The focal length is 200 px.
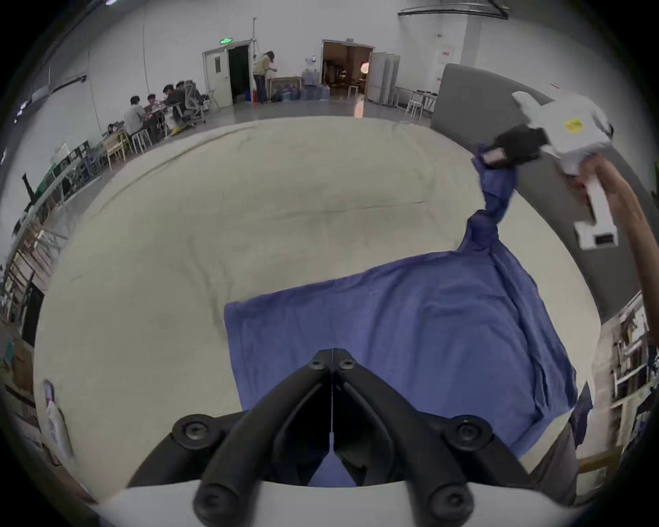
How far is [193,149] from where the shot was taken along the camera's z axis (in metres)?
0.585

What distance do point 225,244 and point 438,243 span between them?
374 mm

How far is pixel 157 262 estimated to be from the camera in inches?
10.38

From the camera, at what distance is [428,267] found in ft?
0.936

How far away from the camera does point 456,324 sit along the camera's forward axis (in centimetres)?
23.0

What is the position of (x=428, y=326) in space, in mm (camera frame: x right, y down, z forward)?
(131, 83, 230)

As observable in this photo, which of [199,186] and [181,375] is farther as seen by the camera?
[199,186]

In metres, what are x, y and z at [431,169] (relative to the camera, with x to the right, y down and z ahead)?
(0.326, -0.299, 0.527)

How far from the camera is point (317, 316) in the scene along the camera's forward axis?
232 millimetres

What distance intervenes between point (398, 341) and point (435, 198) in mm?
371

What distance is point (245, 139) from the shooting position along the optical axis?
23.78 inches

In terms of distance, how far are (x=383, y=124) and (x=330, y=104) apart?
4570 millimetres

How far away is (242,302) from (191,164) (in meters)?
0.571

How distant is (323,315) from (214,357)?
14.6 centimetres

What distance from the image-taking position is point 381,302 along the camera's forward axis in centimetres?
24.7

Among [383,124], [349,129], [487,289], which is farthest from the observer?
[383,124]

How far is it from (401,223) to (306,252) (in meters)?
0.189

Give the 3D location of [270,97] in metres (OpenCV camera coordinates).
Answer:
(-1.696, -4.746, 4.137)

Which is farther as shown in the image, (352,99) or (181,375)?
(352,99)

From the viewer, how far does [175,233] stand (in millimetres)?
306

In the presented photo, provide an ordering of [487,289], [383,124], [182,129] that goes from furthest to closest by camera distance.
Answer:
[182,129]
[383,124]
[487,289]

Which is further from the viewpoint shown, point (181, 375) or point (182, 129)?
point (182, 129)

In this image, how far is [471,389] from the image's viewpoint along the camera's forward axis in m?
0.173
